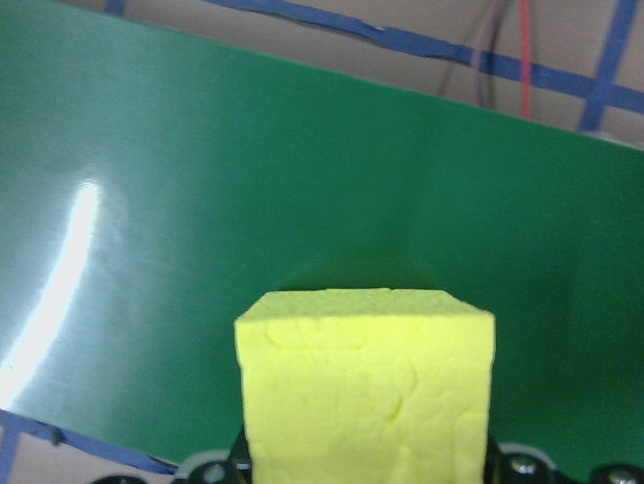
> Of the two, the belt located at [194, 202] and the block located at [369, 385], which is closest to the camera?
the block
> Judge whether the spot at pixel [143, 30] lies more than 400 millimetres away from the camera.
no
> Estimate the distance from the camera to the spot at pixel [245, 357]. Roughly is fine. Say it as you would aloud.
one hundred eighteen millimetres
> The spot at pixel [1, 168] is less than 290 millimetres from camera, true?
yes
> Depth estimate for the spot at pixel [595, 207], please. Roughly is fine. Say it as you would aloud.
one hundred sixty millimetres
> Estimate depth: the spot at pixel [161, 422]. Roughly is fine. Say it as you would aloud.
one hundred seventy-three millimetres
> Find the depth of the spot at pixel [82, 241]. Roughly is fine. Say it as you would aloud.
one hundred seventy-two millimetres
